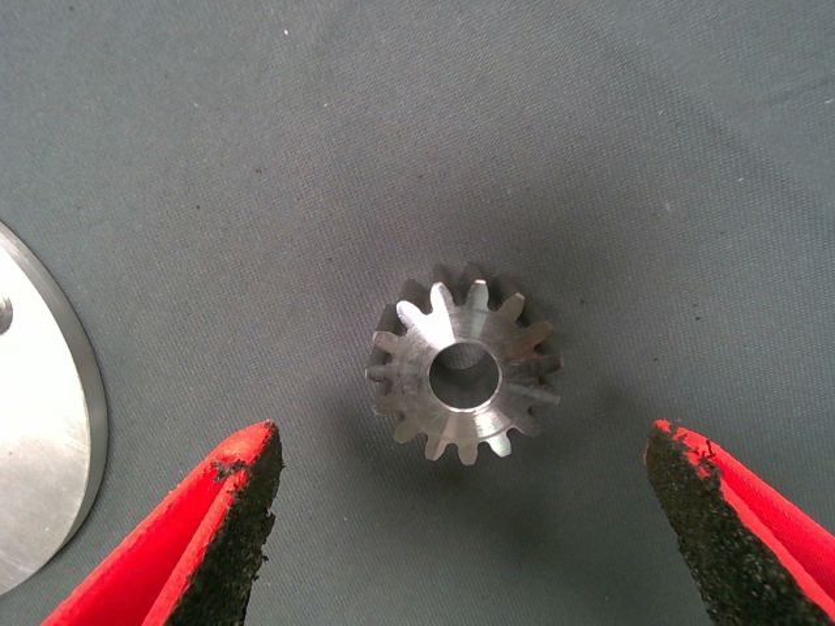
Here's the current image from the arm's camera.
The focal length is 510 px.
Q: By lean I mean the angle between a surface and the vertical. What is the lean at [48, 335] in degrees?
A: around 88°
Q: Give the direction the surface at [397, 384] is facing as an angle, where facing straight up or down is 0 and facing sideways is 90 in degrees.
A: around 7°
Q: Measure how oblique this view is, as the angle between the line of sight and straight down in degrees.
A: around 13°
